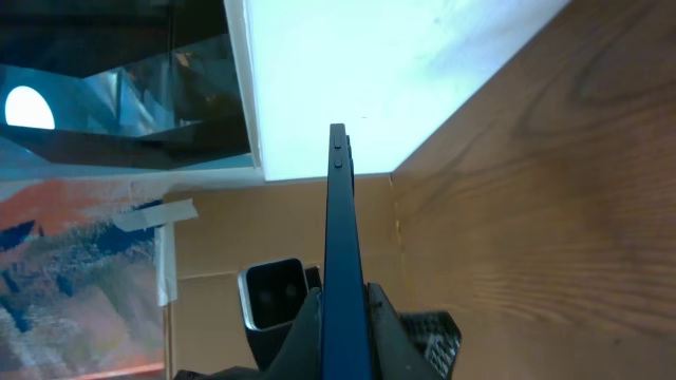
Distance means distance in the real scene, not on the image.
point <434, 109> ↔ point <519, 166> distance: 18.7 centimeters
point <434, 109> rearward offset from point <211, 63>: 8.5 centimeters
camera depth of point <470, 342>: 62.3 centimeters
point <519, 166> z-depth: 47.0 centimeters
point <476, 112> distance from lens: 55.5 centimeters
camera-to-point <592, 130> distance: 36.2 centimeters
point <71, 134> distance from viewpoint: 68.9 centimeters
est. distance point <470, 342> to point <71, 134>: 87.8 centimeters
